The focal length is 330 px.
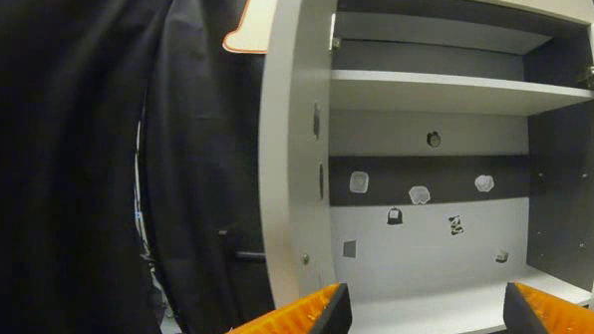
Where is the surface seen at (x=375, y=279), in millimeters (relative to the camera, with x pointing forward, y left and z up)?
(640, -151, -279)

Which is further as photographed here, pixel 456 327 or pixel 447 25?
pixel 447 25

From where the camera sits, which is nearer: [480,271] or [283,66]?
[283,66]

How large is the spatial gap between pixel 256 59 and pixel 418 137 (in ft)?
1.433

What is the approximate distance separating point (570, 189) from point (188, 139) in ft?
2.774

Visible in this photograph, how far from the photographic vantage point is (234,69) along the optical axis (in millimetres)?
744

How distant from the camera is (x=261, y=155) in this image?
0.508 ft

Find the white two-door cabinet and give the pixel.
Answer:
(447,113)

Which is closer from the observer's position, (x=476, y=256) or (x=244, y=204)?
(x=476, y=256)

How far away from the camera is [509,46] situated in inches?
21.39

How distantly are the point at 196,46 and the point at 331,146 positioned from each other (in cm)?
46.7

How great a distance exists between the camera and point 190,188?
2.463ft

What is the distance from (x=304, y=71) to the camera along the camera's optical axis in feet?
0.611

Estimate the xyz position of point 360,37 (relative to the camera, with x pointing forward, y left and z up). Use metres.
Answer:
(0.630, -0.119, 0.317)

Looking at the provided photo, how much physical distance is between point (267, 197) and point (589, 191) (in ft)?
1.807

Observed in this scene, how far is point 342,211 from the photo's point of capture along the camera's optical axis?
2.119ft

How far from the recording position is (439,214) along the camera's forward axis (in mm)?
616

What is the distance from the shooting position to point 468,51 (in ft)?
2.001
